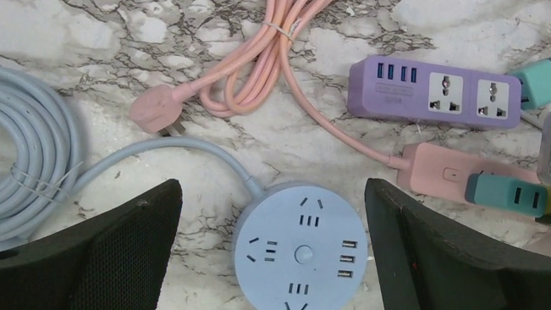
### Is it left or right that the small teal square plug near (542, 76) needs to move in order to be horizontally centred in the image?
left

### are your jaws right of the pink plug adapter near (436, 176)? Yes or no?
no

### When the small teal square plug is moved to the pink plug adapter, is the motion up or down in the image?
down

